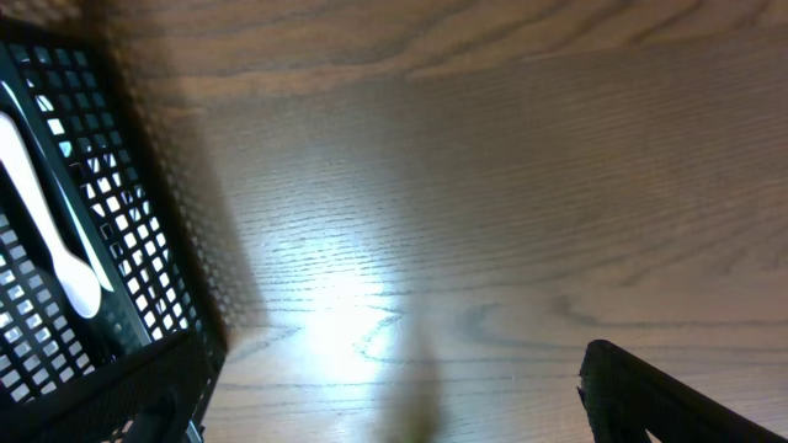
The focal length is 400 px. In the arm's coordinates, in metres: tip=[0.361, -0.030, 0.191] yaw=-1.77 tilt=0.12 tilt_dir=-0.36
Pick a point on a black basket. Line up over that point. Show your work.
Black basket: pixel (107, 198)
Going straight down, the gripper lands at: (386, 181)
Gap right in the image ≈ -0.165 m
Gap up in the image ≈ 0.002 m
Image right, in the arm's axes = (cos(yaw), sin(yaw)) = (cos(-1.77), sin(-1.77)) = (-0.198, -0.980)
Image up, in the arm's axes = (-sin(yaw), cos(yaw)) = (0.980, -0.198)
Move = gap right × image right + gap up × image up = -0.165 × (-0.198, -0.980) + 0.002 × (0.980, -0.198) = (0.035, 0.161) m
Goal = tip + move = (0.361, -0.030) + (0.035, 0.161) = (0.396, 0.131) m
Distance to move = √(0.035² + 0.161²) = 0.165 m
Lined up before the move (within 0.02 m)? 0.165 ≥ 0.02, so no
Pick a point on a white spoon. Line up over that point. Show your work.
White spoon: pixel (75, 275)
Going straight down, the gripper lands at: (386, 181)
Gap right in the image ≈ -0.238 m
Gap up in the image ≈ -0.070 m
Image right, in the arm's axes = (cos(yaw), sin(yaw)) = (cos(-1.77), sin(-1.77)) = (-0.198, -0.980)
Image up, in the arm's axes = (-sin(yaw), cos(yaw)) = (0.980, -0.198)
Move = gap right × image right + gap up × image up = -0.238 × (-0.198, -0.980) + (-0.070) × (0.980, -0.198) = (-0.021, 0.247) m
Goal = tip + move = (0.361, -0.030) + (-0.021, 0.247) = (0.340, 0.217) m
Distance to move = √((-0.021)² + 0.247²) = 0.248 m
Lined up before the move (within 0.02 m)? 0.248 ≥ 0.02, so no
